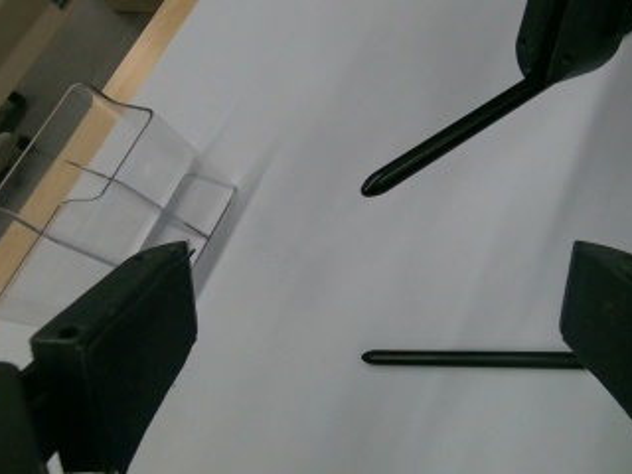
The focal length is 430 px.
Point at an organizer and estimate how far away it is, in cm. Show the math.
Location: (111, 190)
Opposite edges: (26, 322), (167, 127)
Size in the image = √((167 − 26)² + (322 − 127)²) = 241 px
Physical size ≈ 12.3 cm
Depth = focal length × physical size / size in the image = 430 × 12.3 / 241 = 21.9 cm
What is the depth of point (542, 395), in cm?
18.7
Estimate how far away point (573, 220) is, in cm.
21.2
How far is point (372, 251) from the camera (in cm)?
24.7
